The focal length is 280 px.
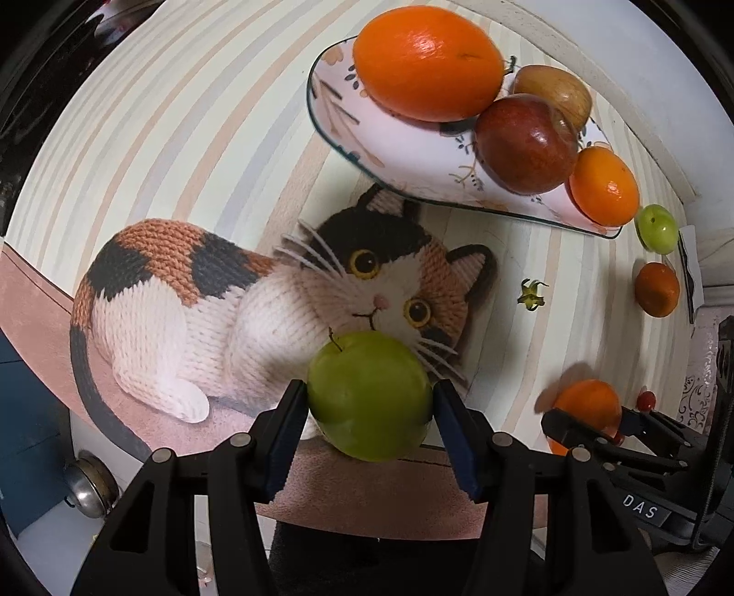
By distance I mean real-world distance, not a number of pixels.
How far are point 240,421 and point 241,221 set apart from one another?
0.361 feet

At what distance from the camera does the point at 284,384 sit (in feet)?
0.457

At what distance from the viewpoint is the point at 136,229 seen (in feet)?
0.416

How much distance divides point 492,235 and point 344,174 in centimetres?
9.8

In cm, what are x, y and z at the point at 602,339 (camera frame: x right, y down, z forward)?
(19.9, 2.4, 17.8)

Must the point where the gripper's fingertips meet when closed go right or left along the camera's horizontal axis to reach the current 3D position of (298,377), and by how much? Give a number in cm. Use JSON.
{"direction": "left", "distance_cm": 3.6}

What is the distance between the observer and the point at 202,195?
0.135 meters

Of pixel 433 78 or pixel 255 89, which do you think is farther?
pixel 255 89

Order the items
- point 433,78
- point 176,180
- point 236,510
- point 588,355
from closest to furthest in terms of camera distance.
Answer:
point 236,510
point 433,78
point 176,180
point 588,355

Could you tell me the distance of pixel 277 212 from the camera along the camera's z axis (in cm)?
14.2

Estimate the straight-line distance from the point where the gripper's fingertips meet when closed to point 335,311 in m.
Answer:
0.041

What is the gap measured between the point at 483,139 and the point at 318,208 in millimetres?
102

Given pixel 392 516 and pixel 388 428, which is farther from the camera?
pixel 392 516

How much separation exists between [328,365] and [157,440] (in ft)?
0.437

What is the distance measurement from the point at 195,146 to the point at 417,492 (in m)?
0.264

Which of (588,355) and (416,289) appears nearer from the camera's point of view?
(416,289)

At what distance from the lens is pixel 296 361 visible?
14.1 centimetres

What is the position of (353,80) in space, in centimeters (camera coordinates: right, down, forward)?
(-1.0, -15.1, 13.8)

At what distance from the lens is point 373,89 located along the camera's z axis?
0.118 m

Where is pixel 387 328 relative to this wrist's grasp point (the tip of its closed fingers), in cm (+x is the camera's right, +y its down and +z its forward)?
(1.0, -2.6, 1.8)

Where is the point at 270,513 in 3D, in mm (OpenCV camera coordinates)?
(-62, 127, 135)

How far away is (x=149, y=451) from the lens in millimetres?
122

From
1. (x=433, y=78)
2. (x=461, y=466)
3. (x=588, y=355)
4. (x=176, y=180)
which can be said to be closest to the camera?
(x=461, y=466)

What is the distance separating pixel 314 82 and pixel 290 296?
12.5 cm

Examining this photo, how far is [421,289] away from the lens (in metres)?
0.153

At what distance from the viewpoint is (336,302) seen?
0.145 m

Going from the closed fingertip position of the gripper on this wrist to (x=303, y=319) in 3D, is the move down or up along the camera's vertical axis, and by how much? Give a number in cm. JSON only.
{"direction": "up", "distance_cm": 3.1}
